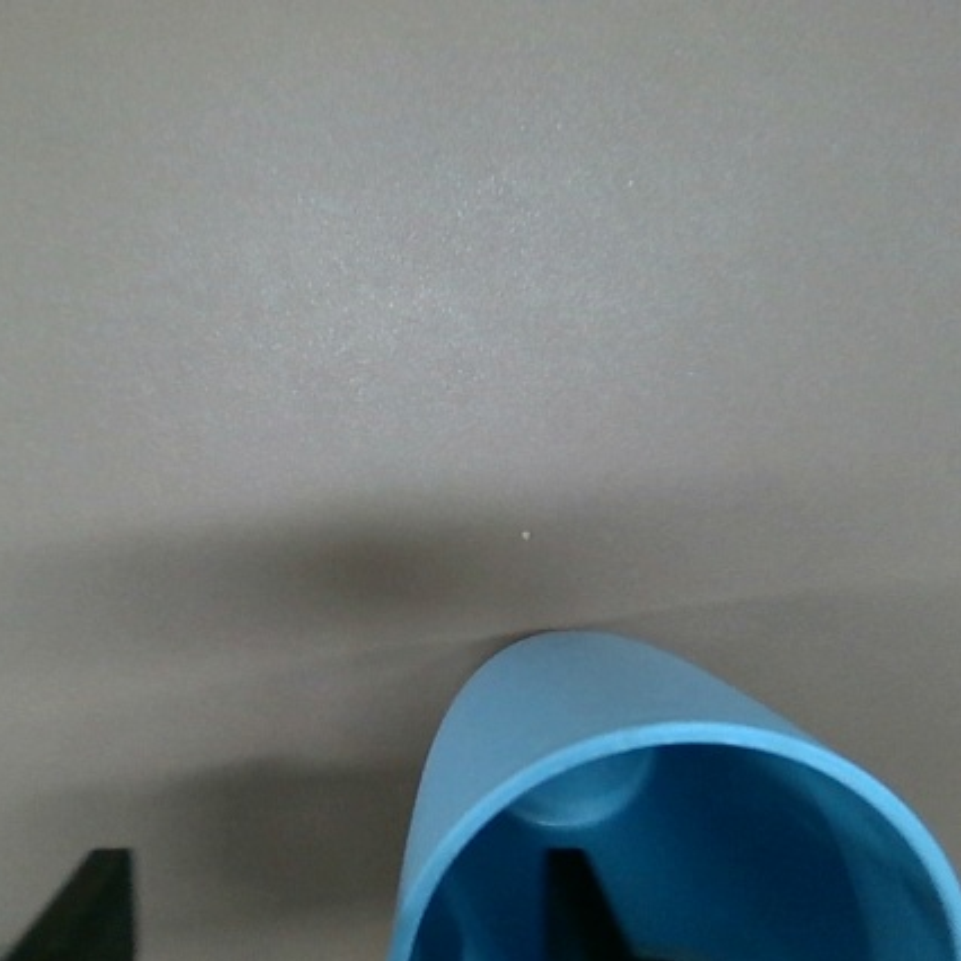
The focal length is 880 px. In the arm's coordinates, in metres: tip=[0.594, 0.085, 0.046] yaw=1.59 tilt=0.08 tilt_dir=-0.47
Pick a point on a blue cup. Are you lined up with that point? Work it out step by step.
Blue cup: pixel (759, 862)
Spot straight below the gripper: (360, 761)
Error right in the image ≈ 0.082 m
Error up in the image ≈ -0.004 m
Image right, in the arm's axes = (cos(yaw), sin(yaw)) = (cos(1.59), sin(1.59)) = (-0.019, 1.000)
Image up, in the arm's axes = (-sin(yaw), cos(yaw)) = (-1.000, -0.019)
Move = error right * image right + error up * image up = 0.082 * (-0.019, 1.000) + (-0.004) * (-1.000, -0.019) = (0.002, 0.082) m
Target = tip + move = (0.594, 0.085) + (0.002, 0.082) = (0.596, 0.167) m
Distance to move = sqrt(0.002^2 + 0.082^2) = 0.082 m
Lined up (within 0.02 m)? 0.082 >= 0.02, so no
